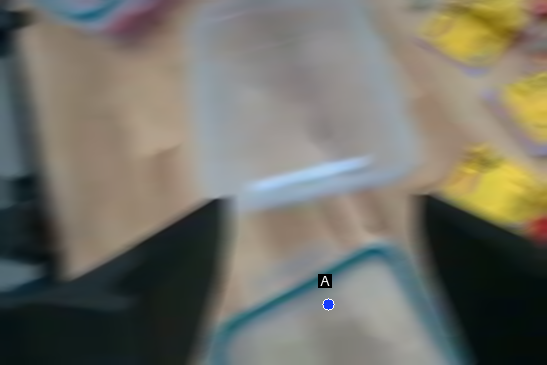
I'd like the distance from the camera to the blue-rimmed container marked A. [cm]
Approximately 32.5 centimeters
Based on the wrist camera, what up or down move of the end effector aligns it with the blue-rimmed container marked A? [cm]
Down by 18.1 centimeters
